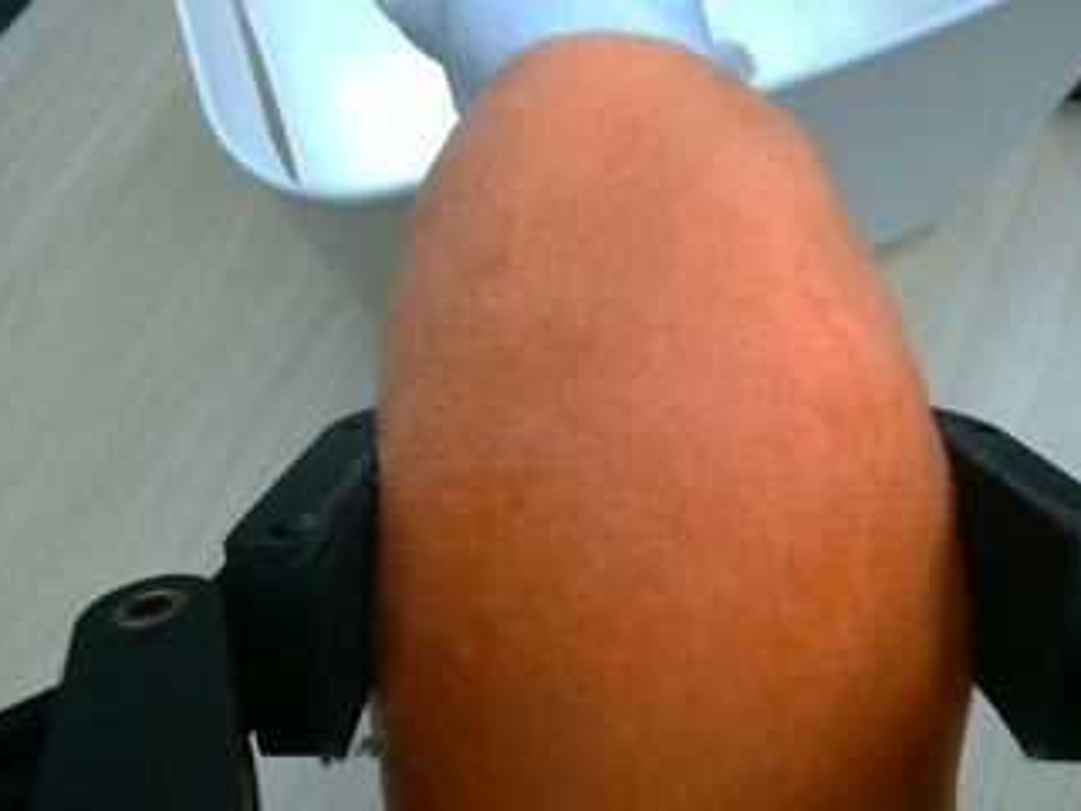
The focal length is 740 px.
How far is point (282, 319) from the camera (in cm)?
30.0
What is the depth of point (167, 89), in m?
0.340
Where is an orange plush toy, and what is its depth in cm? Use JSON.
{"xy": [673, 640], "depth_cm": 6.5}
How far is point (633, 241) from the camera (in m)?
0.076
